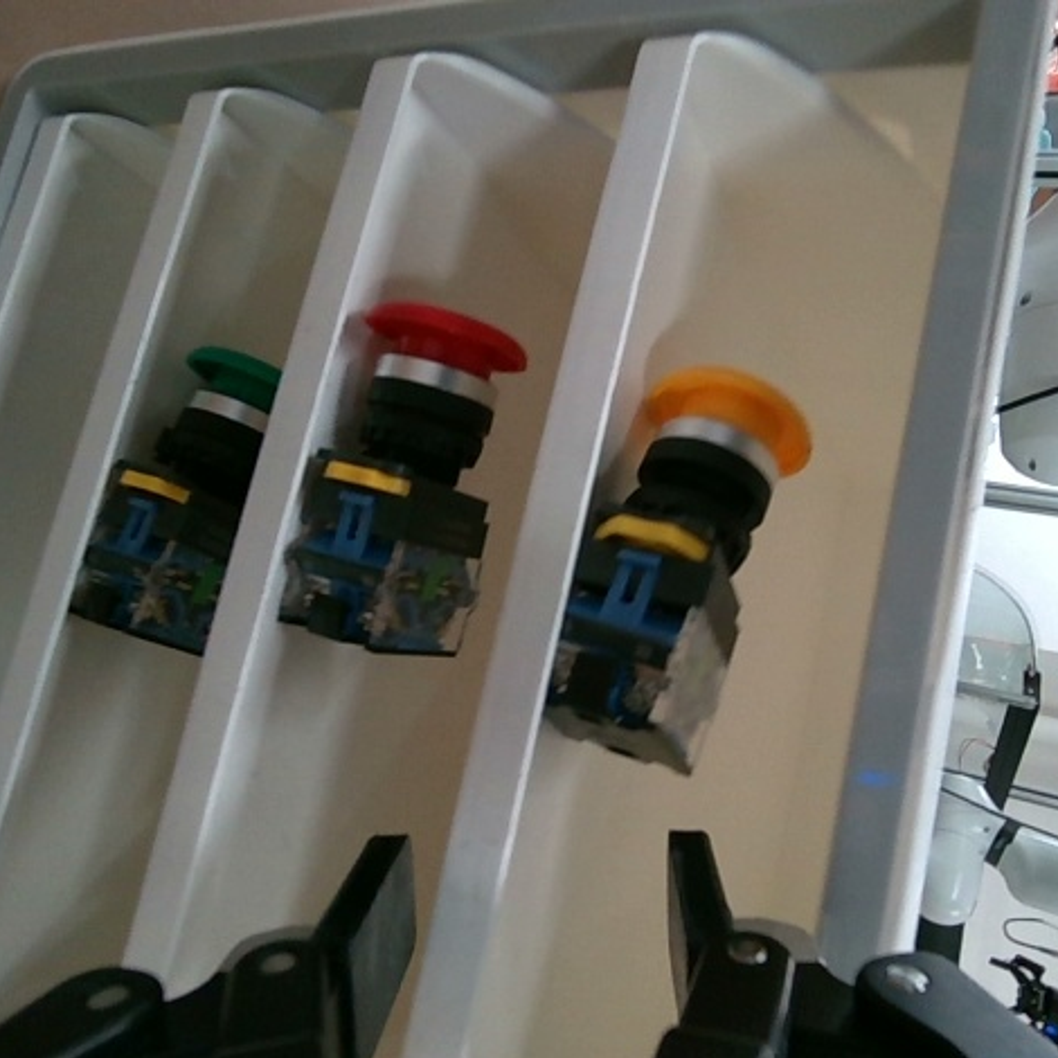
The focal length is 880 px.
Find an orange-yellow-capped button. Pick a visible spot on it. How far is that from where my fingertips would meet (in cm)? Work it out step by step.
Where the fingertips would meet: at (542, 880), depth ~ 16.4 cm
Orange-yellow-capped button: at (728, 395), depth ~ 17.5 cm
Ahead = object depth - fingertip depth = 17.5 - 16.4 = 1.1 cm
Right of the fingertips ~ 3.7 cm
Down from the fingertips ~ -9.3 cm
Straight-line distance = sqrt(ahead**2 + right**2 + down**2) = sqrt(1.1**2 + 3.7**2 + (-9.3)**2) = 10.1 cm
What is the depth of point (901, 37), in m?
0.167
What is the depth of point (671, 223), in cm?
18.6
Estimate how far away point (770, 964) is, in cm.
11.1
